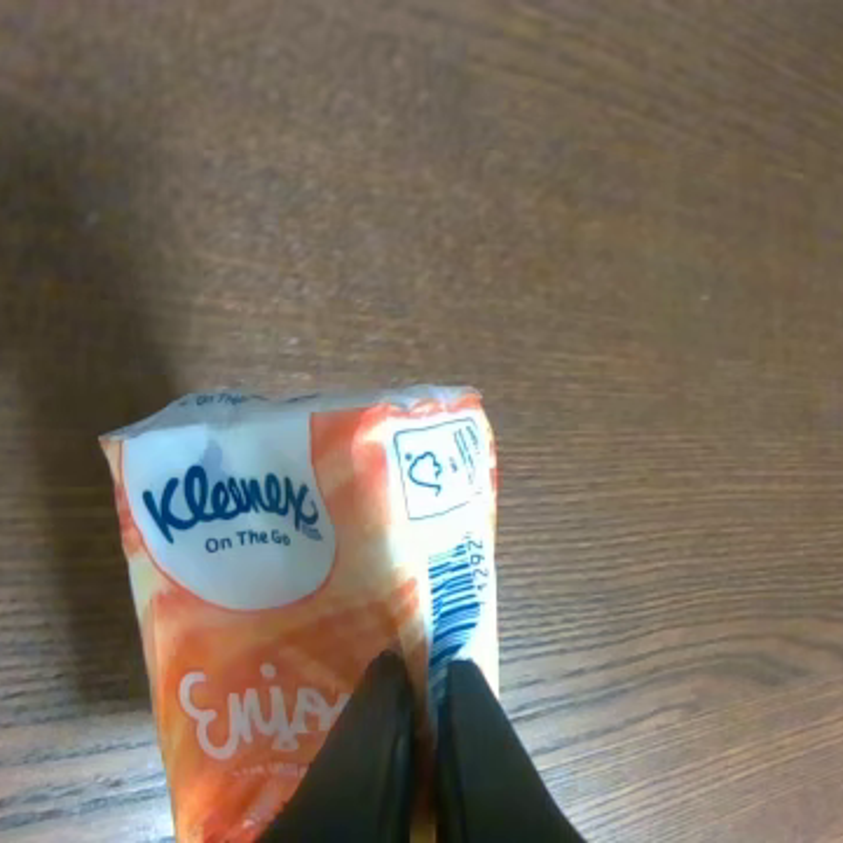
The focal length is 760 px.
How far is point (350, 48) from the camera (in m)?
0.156
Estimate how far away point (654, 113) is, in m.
0.208
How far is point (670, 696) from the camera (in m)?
0.224
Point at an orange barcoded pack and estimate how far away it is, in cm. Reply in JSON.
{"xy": [305, 504], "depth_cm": 9.0}
